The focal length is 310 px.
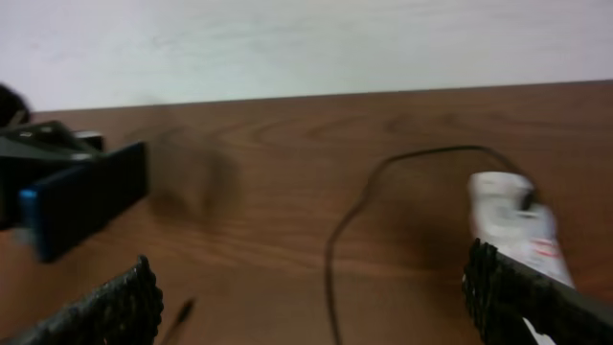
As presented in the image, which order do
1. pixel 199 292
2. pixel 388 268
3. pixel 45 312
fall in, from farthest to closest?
pixel 45 312 → pixel 199 292 → pixel 388 268

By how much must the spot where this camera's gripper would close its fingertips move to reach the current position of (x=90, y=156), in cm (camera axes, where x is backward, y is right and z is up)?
(-20.8, -20.9, 4.9)

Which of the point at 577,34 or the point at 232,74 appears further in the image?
the point at 232,74

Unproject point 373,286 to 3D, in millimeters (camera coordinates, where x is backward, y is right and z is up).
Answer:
(-376, 84, -139)

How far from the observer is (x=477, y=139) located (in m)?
0.477

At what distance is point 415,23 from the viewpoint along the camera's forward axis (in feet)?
1.564

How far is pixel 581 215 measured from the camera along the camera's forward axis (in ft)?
1.242

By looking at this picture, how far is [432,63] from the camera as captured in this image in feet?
1.726

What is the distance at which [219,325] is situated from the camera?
38.3cm

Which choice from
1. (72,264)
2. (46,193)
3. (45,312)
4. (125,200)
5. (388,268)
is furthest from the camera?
(72,264)

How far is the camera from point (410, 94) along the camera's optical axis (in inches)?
22.33

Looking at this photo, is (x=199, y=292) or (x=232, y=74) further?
(x=232, y=74)

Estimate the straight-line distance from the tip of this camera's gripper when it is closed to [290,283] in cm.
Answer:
32.3

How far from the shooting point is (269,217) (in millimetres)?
465

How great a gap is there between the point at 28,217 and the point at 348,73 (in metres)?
0.490

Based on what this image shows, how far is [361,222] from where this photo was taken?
0.430 m

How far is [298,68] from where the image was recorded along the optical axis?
573 mm

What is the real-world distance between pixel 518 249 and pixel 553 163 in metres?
0.169

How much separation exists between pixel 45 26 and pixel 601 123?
96.2 centimetres

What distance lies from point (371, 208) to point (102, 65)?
2.020 feet

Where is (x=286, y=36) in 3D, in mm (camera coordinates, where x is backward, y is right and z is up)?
(-528, -28, 228)

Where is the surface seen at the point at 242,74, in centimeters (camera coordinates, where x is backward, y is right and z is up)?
(-60.2, -11.8, 18.8)

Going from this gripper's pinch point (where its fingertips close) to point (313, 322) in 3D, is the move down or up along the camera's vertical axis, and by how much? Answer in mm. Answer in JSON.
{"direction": "down", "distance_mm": 143}

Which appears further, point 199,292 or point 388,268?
point 199,292

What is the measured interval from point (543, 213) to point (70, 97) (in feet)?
3.082

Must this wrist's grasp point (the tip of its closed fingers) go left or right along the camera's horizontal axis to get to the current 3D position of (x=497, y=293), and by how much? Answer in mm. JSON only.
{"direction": "right", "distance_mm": 47}

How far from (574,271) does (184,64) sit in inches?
26.56
